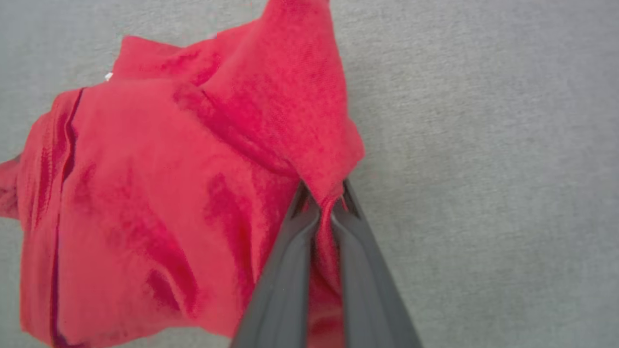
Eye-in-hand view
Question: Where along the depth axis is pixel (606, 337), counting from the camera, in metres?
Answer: Around 0.135 m.

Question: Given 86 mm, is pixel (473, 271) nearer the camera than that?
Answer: No.

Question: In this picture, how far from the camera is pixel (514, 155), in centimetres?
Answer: Around 15.2 cm.

